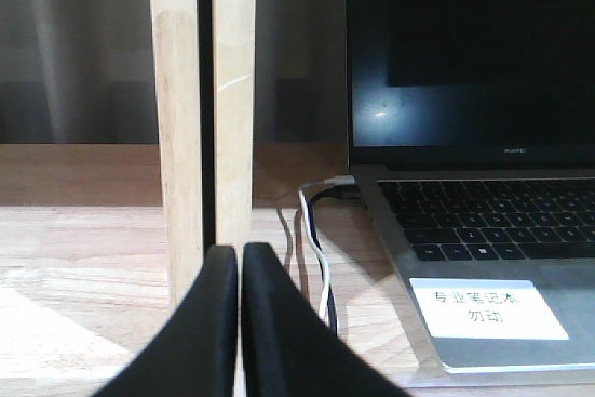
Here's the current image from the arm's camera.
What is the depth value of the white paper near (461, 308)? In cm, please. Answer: It's 31.5 centimeters away.
